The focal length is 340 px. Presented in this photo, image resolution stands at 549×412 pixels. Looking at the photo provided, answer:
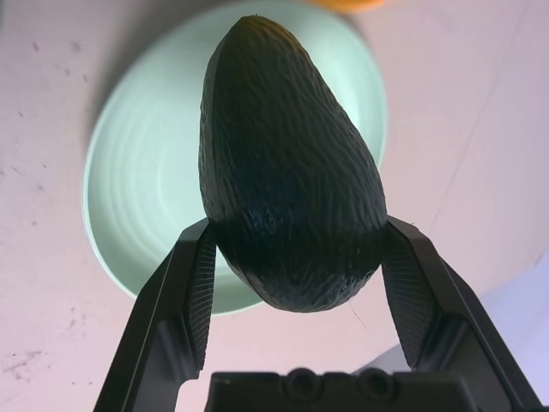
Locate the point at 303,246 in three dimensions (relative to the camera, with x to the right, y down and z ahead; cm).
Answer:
(0.9, 1.1, 9.5)

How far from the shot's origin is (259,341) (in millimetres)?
299

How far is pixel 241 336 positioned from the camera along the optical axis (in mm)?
283

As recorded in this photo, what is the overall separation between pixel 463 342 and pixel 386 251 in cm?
3.8

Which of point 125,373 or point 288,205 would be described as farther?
point 288,205

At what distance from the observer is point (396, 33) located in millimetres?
204

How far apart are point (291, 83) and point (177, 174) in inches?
3.99

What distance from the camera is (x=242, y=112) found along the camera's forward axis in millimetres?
94

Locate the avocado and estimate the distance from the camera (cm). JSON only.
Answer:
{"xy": [292, 184], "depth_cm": 9.3}

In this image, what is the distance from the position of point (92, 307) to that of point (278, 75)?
0.18 m

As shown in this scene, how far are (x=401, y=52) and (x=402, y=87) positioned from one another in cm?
2.4

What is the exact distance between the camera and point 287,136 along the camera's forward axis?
0.304 ft

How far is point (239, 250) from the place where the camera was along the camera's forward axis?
103 millimetres

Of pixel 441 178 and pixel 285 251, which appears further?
pixel 441 178

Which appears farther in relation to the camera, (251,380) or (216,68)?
(216,68)

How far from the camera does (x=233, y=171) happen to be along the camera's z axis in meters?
0.10

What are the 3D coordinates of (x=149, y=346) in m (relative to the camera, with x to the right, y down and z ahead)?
(-0.026, 0.031, 0.074)

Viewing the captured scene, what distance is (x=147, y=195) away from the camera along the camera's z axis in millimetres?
177
